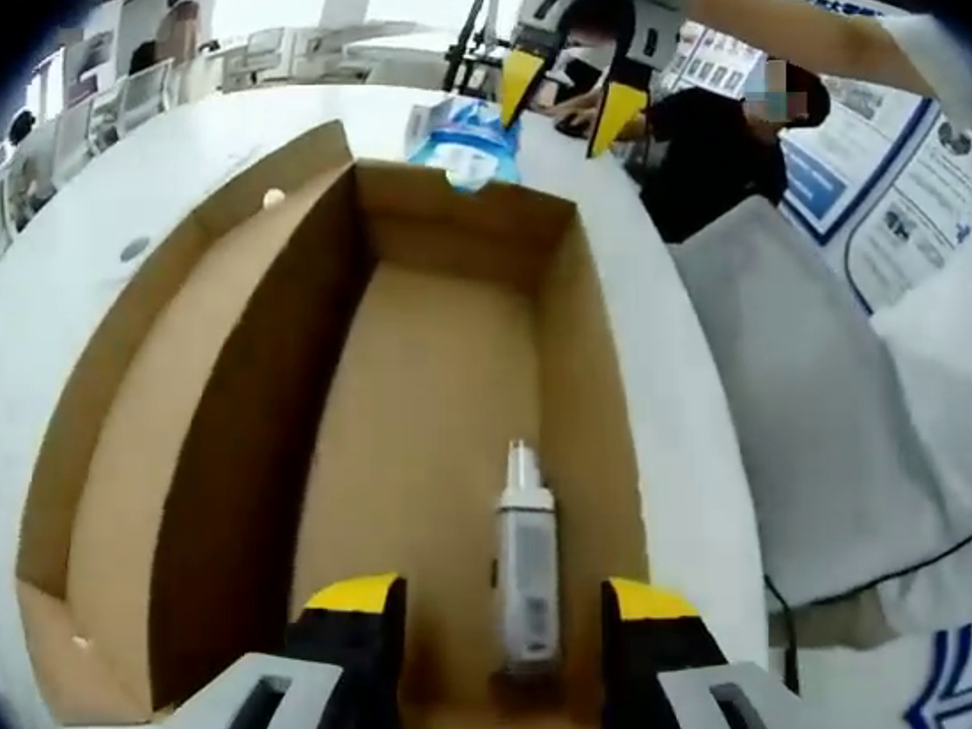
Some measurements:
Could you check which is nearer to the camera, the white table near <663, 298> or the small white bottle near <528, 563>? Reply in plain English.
For the white table near <663, 298> versus the small white bottle near <528, 563>, closer to the camera is the small white bottle.
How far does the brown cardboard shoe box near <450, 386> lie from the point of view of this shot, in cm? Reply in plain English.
From where the picture was taken, the brown cardboard shoe box near <450, 386> is about 22.8 centimetres away.
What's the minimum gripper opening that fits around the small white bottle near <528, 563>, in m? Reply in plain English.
The estimated width of the small white bottle near <528, 563> is 0.027 metres.
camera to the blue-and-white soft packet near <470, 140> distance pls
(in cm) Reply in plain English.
The blue-and-white soft packet near <470, 140> has a depth from the camera of 37.1 centimetres.
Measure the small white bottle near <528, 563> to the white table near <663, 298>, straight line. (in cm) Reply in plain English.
The Euclidean distance from the small white bottle near <528, 563> to the white table near <663, 298> measures 31.6 centimetres.
